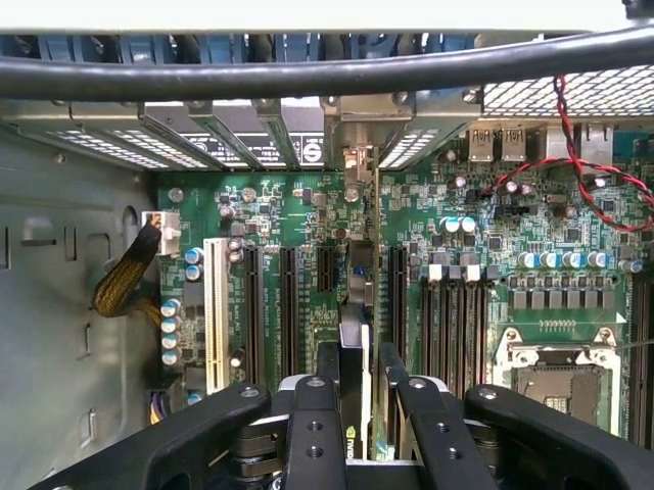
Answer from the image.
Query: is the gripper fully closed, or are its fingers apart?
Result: The fingers are slightly apart, with an upright card between them.
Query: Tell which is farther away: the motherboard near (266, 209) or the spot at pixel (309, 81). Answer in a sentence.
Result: Of the two, the motherboard near (266, 209) and the spot at pixel (309, 81), the farther is the motherboard near (266, 209).
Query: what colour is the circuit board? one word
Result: Green
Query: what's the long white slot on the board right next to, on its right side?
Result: It's next to a long black slot.
